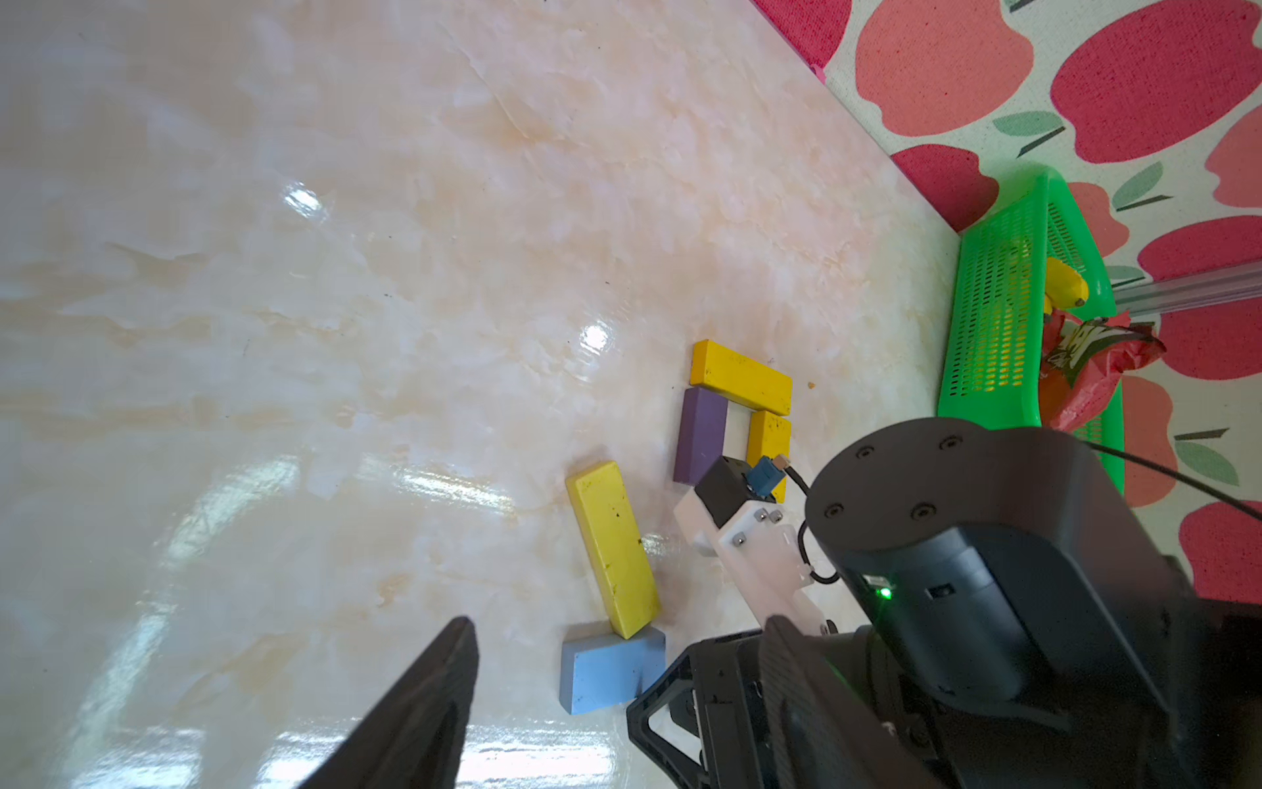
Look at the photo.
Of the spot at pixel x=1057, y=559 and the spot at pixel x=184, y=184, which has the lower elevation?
The spot at pixel x=184, y=184.

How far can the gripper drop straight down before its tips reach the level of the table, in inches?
About 5.8 inches.

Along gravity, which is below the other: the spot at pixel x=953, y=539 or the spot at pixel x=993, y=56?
The spot at pixel x=993, y=56.

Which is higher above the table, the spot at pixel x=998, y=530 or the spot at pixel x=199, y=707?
The spot at pixel x=998, y=530.

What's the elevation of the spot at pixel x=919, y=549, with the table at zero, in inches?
About 6.9 inches.

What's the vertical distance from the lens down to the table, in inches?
About 9.2 inches.

